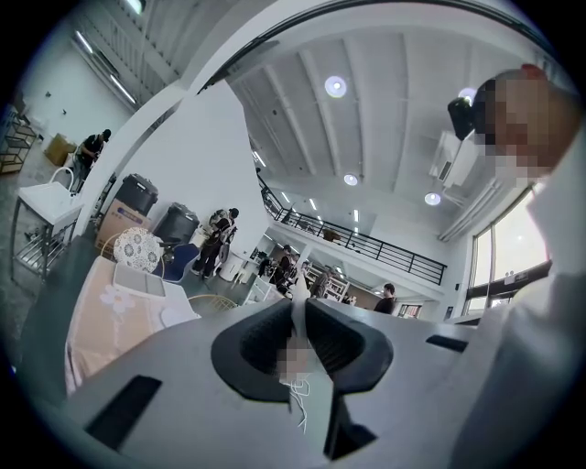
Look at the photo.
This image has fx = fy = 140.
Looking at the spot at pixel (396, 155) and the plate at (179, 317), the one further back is the spot at pixel (396, 155).
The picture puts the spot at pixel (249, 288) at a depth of 3.72 m.
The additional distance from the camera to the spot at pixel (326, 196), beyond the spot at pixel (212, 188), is 4.25 m.
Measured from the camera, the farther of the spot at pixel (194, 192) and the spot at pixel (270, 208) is the spot at pixel (270, 208).
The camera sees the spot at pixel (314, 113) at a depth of 4.16 m.
